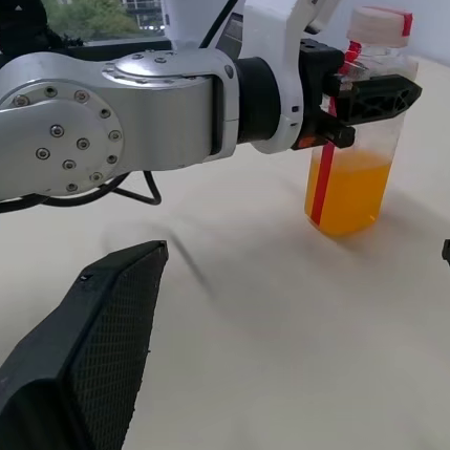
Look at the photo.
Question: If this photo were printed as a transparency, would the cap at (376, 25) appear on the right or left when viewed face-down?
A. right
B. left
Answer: B

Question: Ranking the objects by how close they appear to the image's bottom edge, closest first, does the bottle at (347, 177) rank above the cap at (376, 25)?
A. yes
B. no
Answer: A

